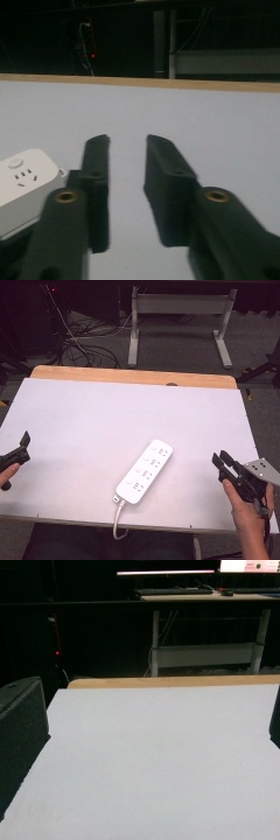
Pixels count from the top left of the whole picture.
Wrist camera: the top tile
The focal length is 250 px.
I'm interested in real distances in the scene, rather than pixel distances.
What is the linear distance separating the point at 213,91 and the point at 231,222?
428 millimetres

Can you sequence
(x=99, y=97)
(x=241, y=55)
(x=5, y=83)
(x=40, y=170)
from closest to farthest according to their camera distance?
(x=40, y=170) → (x=99, y=97) → (x=5, y=83) → (x=241, y=55)

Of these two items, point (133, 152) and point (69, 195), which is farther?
point (133, 152)

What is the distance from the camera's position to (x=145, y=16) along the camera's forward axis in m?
1.991

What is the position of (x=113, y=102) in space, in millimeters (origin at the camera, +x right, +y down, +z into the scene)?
(-47, -67, 445)

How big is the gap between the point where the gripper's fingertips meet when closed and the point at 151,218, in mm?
132

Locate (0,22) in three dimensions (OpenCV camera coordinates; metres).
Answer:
(-0.791, -0.672, 1.335)

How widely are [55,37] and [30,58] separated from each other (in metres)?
0.208

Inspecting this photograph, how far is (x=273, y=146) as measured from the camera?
0.317 meters

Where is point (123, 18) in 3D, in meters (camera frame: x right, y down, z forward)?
(-0.139, -0.980, 2.034)

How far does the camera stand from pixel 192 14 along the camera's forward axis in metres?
1.989

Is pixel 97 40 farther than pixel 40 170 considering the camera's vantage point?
Yes

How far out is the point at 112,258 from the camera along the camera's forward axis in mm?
194

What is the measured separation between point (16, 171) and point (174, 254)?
0.511ft

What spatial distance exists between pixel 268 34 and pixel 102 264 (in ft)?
7.108

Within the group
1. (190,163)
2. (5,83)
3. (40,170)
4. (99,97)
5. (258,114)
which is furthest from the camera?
(5,83)

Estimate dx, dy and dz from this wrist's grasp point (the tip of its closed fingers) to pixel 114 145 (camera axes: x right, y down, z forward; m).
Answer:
(-0.024, 0.000, 0.215)

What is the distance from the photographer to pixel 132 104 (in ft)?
1.417

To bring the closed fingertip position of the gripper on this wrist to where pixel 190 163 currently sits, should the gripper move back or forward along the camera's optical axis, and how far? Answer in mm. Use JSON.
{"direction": "forward", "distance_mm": 178}

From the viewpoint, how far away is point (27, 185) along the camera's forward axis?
212 millimetres

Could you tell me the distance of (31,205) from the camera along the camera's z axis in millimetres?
213

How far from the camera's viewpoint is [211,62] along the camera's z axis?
1.811 metres

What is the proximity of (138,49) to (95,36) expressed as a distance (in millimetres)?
396

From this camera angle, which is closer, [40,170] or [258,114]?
[40,170]

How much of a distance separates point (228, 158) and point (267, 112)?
0.436 ft

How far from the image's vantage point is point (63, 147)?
0.327 meters

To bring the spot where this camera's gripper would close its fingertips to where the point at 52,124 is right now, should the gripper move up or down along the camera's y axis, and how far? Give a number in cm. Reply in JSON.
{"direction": "up", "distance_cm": 3.1}
